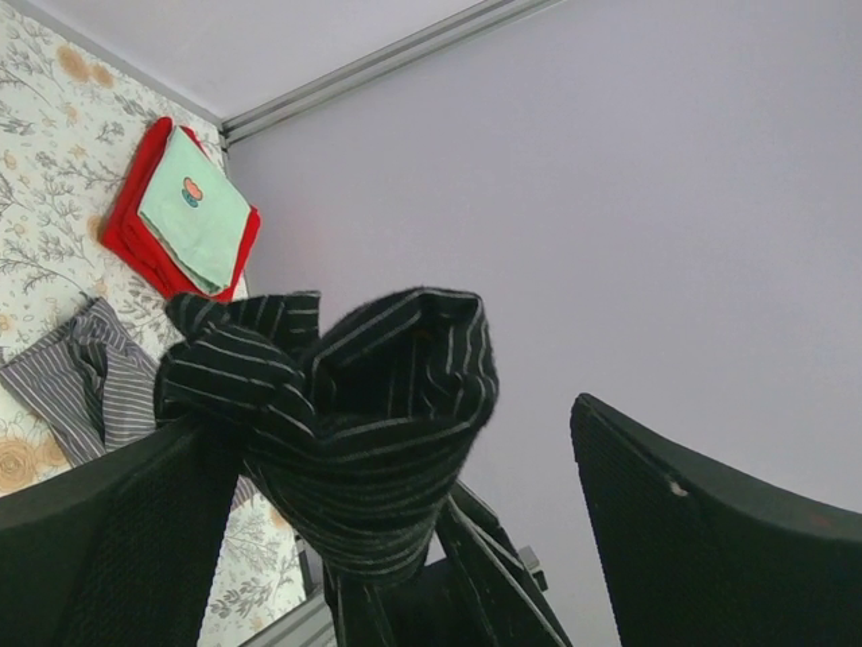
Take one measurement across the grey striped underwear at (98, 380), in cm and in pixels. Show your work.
Physical span ~ 11.4 cm
Edge pixels: (48, 422), (139, 347)
Span in pixels = sqrt((139 - 48)**2 + (422 - 347)**2) = 118 px
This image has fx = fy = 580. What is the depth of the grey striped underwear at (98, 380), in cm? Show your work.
Depth = focal length * physical span / span in pixels = 580 * 11.4 / 118 = 56.0 cm
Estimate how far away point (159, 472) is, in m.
0.097
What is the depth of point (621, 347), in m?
0.735
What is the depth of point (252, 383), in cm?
11.7
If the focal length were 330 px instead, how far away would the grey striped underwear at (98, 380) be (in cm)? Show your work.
Depth = focal length * physical span / span in pixels = 330 * 11.4 / 118 = 31.9 cm
